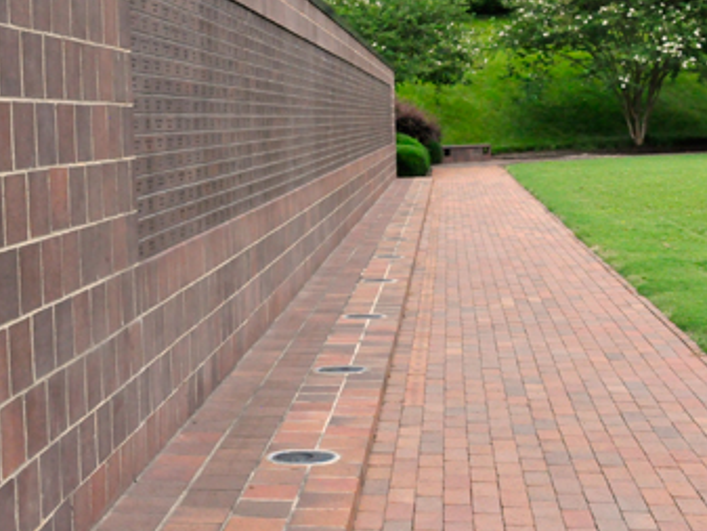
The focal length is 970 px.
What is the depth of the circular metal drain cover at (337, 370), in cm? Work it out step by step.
Opposite edges: (316, 369), (365, 369)
Actual size ≈ 28.4 cm
Size in the image = 365 − 316 = 49 px
Distance = focal length × actual size ÷ size in the image = 970 × 28.4 ÷ 49 = 562.2 cm
